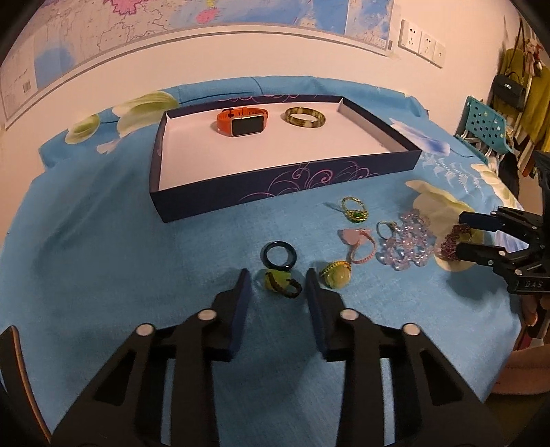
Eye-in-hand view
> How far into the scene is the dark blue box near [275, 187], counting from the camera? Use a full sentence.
The distance from the camera to the dark blue box near [275, 187] comes out to 0.171 metres.
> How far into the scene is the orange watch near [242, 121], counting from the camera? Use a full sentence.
The distance from the camera to the orange watch near [242, 121] comes out to 0.228 metres.
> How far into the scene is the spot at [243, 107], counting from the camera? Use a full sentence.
The distance from the camera to the spot at [243, 107] comes out to 0.265 metres.
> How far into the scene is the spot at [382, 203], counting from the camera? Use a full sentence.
The distance from the camera to the spot at [382, 203] comes out to 0.185 metres.
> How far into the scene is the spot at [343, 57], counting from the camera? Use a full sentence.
The distance from the camera to the spot at [343, 57] comes out to 0.342 metres.
